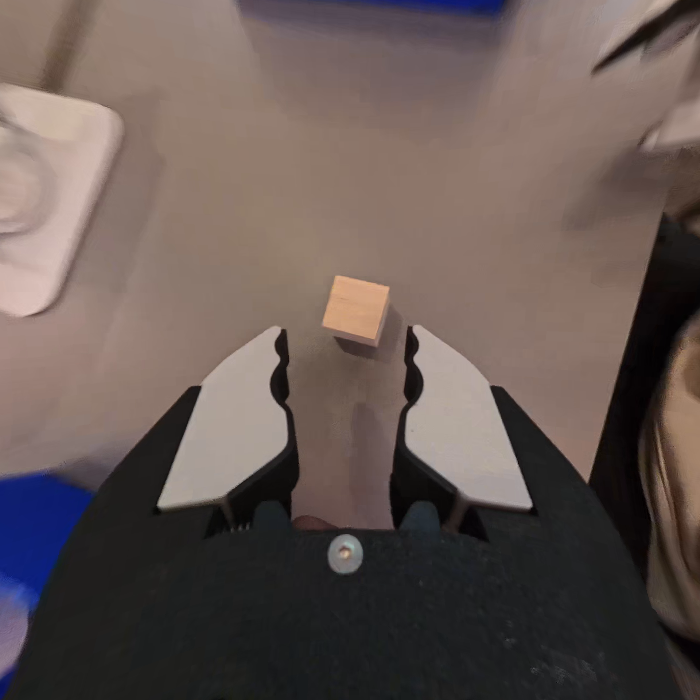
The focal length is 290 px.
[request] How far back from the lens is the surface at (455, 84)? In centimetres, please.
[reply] approx. 25.2 centimetres
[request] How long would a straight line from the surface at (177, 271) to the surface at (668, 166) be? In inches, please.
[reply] approx. 16.1 inches
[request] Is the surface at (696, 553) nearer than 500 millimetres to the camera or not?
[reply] yep
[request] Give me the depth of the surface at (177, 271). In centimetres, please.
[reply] approx. 27.1 centimetres
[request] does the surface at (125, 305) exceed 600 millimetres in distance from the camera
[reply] nope
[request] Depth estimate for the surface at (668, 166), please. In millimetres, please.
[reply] approx. 222 millimetres
